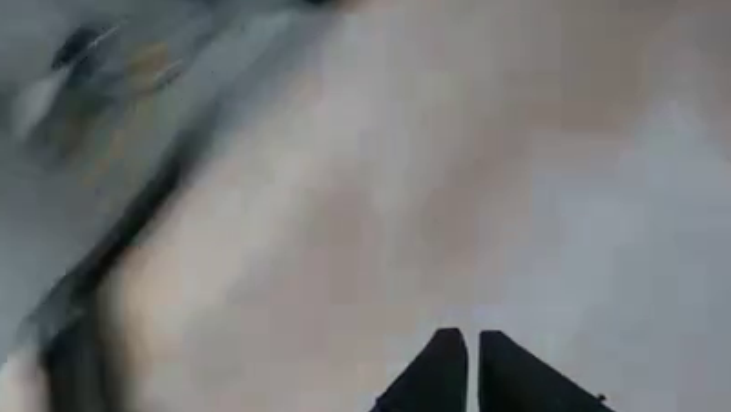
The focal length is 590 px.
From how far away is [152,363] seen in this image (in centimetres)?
42.4

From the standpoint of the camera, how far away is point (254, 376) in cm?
35.0

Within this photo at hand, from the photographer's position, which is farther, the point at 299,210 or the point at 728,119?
the point at 299,210

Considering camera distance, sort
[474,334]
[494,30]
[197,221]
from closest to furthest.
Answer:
1. [474,334]
2. [494,30]
3. [197,221]

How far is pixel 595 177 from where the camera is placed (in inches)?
9.75

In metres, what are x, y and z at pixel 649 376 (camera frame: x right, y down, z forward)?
(0.105, 0.063, 0.205)

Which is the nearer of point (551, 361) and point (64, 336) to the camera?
point (551, 361)

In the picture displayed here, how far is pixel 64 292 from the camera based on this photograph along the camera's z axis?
0.516 metres

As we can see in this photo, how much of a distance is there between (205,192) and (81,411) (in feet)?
0.601

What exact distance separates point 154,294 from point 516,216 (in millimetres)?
300

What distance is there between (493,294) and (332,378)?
0.102 metres

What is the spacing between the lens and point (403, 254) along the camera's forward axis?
30.5cm

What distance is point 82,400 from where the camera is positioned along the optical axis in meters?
0.441

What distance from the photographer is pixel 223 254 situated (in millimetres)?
412

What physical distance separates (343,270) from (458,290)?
7.9 centimetres

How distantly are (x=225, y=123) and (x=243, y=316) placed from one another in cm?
16.6

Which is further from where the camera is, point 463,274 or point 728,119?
point 463,274

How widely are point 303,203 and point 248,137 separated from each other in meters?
0.093

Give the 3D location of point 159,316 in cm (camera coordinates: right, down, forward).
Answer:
(-14.9, 8.1, 43.7)

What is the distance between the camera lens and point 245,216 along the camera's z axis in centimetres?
41.0

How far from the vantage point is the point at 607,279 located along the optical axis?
0.228 metres

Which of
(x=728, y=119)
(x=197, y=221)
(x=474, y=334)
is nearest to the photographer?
(x=728, y=119)

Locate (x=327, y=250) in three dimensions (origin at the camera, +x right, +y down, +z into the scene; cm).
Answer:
(-2.1, 2.6, 34.4)
